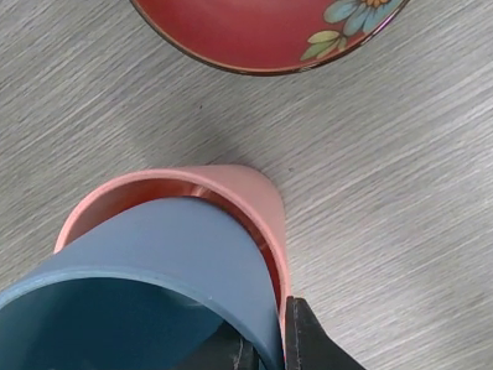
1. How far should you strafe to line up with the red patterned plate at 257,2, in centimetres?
From here, 1 cm to the left.
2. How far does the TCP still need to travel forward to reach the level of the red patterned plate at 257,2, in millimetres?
About 152 mm.
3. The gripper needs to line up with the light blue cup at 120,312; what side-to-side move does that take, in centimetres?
Approximately 5 cm to the left.
